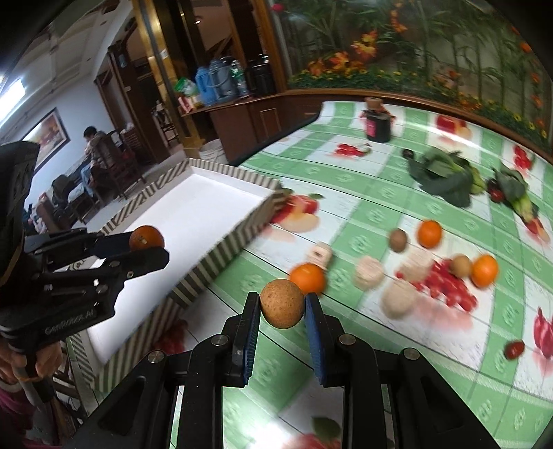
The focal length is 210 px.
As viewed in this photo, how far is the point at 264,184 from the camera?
0.885 feet

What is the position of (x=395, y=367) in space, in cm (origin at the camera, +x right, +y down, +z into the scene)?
(4.5, 4.6, 6.2)

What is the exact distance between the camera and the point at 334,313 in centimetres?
17.0

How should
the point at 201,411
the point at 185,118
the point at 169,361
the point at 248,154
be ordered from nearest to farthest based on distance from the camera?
1. the point at 201,411
2. the point at 169,361
3. the point at 248,154
4. the point at 185,118

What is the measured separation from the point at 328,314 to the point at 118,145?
348.8 centimetres

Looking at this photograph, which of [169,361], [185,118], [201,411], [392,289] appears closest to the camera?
[201,411]

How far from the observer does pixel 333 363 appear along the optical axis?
0.226 feet

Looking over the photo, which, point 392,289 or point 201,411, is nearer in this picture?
point 201,411

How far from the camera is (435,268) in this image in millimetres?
169

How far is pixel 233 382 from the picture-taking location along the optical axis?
0.065 m

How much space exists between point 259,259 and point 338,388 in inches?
5.84

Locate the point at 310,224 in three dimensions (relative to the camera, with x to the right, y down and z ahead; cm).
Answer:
(3.7, -2.5, 24.5)

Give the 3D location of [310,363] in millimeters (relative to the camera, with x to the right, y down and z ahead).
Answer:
(25, 90, 146)

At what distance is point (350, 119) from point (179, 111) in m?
1.801

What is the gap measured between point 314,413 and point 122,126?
4.887 meters

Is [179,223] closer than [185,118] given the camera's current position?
Yes

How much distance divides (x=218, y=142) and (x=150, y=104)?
2857 millimetres

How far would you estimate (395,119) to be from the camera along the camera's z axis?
38.0cm

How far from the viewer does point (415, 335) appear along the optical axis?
13.7 cm

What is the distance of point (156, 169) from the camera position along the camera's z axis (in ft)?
9.182

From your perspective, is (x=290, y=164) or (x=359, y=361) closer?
(x=359, y=361)

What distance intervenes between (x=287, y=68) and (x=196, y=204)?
1.296m

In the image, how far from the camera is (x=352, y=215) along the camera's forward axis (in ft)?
0.789
